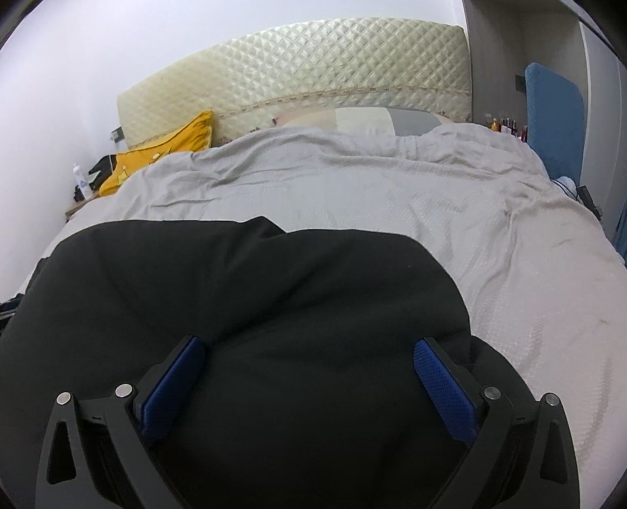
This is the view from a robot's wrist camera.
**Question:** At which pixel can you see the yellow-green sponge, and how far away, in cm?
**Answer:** I can't tell, because I don't see any yellow-green sponge.

